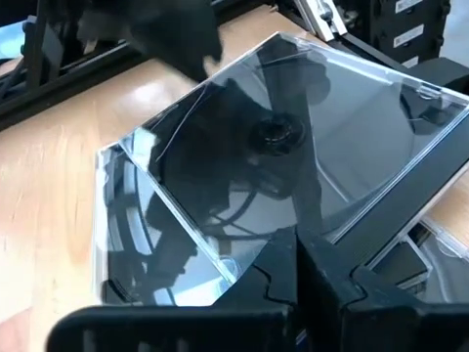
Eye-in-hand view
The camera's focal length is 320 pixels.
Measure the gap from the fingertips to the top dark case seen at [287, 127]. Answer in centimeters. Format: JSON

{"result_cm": 8.5}

